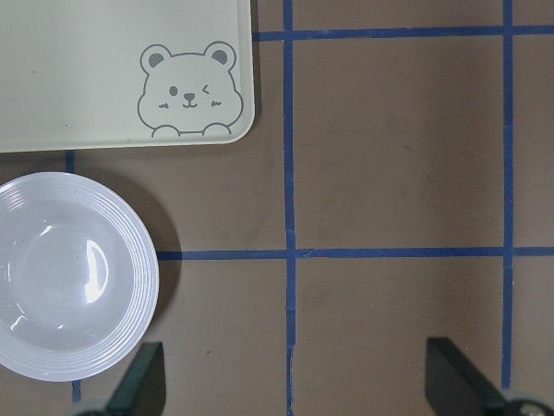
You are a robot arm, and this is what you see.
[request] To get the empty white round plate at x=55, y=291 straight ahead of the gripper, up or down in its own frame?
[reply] down
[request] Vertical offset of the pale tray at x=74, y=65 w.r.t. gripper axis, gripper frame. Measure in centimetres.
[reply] up by 17.0 cm
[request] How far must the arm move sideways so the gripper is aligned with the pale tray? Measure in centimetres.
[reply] left by 21.7 cm
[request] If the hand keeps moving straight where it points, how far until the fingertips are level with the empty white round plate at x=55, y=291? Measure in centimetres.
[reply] 31.1 cm
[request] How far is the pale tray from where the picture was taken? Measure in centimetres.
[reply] 46.7 cm
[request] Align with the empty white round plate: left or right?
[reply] left
